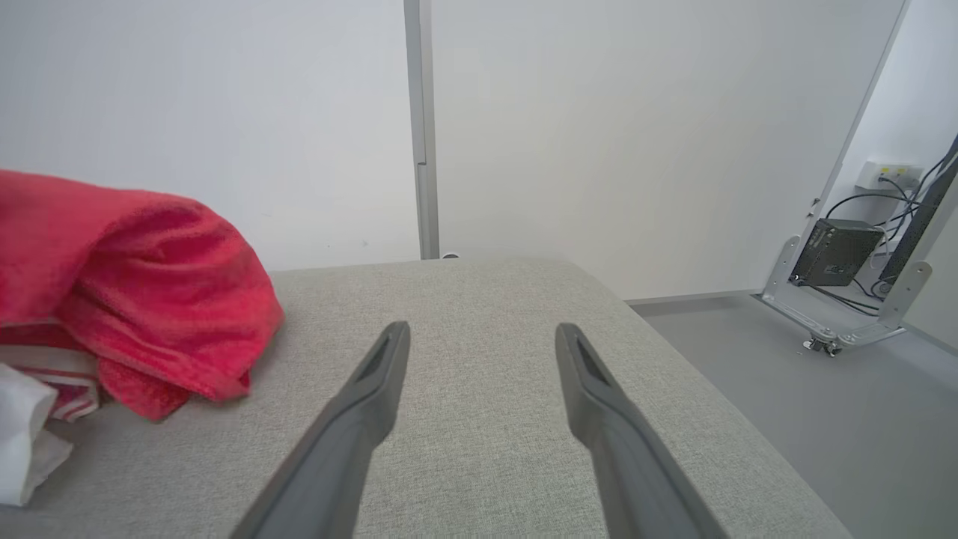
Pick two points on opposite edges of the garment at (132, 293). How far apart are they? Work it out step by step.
Actual size: about 12.8 cm
Edge pixels: (117, 399), (148, 192)
Size in pixels = sqrt((148 - 117)^2 + (399 - 192)^2) = 209 px
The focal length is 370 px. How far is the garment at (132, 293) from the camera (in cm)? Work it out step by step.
Depth = focal length * actual size / size in pixels = 370 * 12.8 / 209 = 22.7 cm
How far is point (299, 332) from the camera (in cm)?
32.9
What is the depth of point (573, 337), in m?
0.098
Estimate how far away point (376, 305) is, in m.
0.378
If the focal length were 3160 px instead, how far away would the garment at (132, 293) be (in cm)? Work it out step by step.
Depth = focal length * actual size / size in pixels = 3160 * 12.8 / 209 = 193.5 cm
